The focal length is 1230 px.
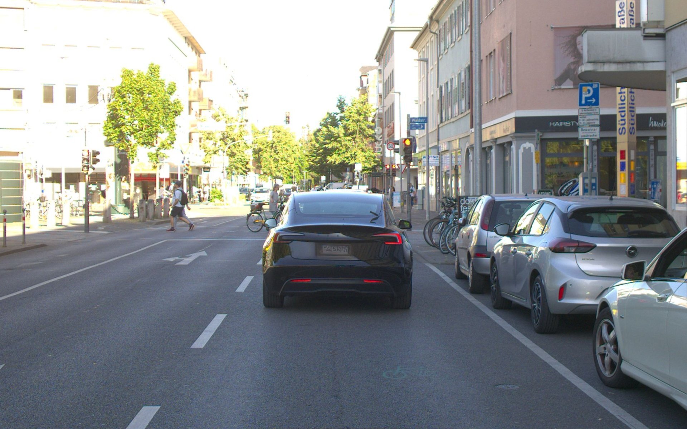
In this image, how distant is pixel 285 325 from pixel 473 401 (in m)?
4.84

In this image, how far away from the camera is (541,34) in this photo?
42.1 metres

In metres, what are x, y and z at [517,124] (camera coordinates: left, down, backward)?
(-6.31, -3.05, -44.00)

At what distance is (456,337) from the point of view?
12.5 m

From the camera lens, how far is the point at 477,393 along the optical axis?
30.4ft

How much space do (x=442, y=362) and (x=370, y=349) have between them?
1036 millimetres

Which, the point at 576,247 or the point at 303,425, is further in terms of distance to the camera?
the point at 576,247

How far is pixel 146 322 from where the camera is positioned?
13783mm

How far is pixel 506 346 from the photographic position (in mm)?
11939

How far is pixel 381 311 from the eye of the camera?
49.1ft

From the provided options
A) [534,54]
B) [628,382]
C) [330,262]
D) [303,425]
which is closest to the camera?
[303,425]

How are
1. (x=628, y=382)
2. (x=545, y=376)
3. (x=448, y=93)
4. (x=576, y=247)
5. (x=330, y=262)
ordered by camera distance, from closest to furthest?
(x=628, y=382)
(x=545, y=376)
(x=576, y=247)
(x=330, y=262)
(x=448, y=93)

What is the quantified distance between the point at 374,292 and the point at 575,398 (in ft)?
17.5

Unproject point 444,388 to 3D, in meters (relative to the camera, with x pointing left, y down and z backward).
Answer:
(-0.80, 1.36, -9.45)

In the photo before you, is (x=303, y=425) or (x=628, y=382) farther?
(x=628, y=382)

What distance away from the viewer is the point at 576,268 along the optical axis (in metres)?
12.3

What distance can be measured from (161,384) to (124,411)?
3.80 feet

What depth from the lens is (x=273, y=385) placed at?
9576 mm

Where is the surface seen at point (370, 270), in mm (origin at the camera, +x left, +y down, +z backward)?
(-338, 694, -14180)

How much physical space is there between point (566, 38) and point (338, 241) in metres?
29.4

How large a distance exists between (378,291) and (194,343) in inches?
118

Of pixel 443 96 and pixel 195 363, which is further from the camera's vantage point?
pixel 443 96

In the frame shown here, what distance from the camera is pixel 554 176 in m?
42.4
